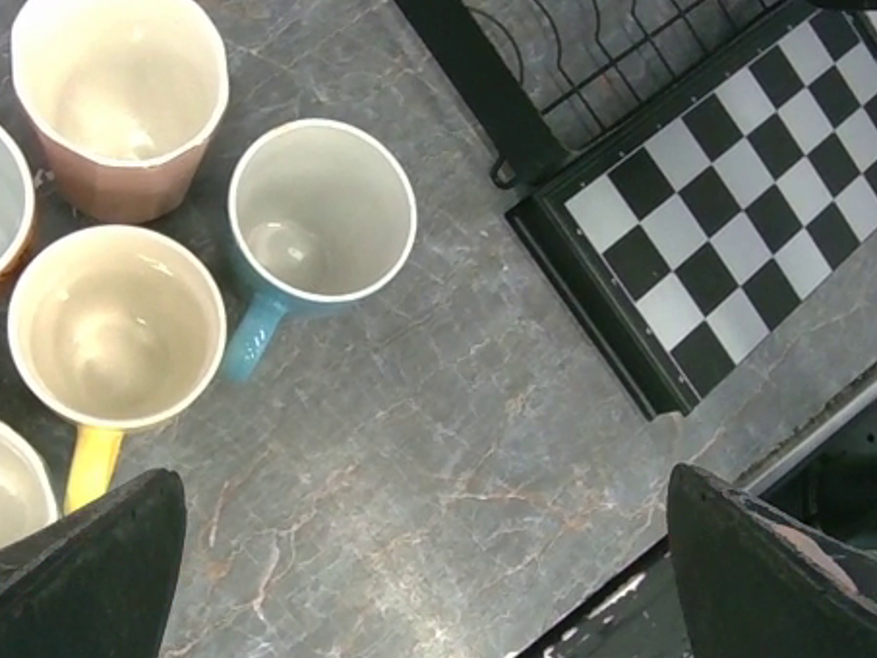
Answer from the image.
Is the robot hand farther left than the cream mug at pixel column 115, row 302? True or false? false
Is the gripper's fingertip position past the cream mug after moving 100 mm forward? True or false? false
